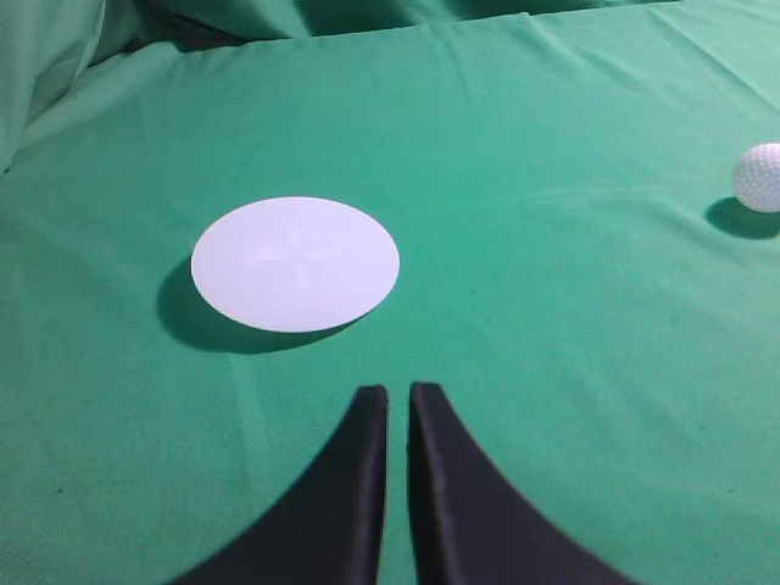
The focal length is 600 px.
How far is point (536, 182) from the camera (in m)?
0.409
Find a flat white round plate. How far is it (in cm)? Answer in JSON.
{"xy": [295, 263], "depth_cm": 34.2}
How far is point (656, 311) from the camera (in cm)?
30.7
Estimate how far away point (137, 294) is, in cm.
33.7
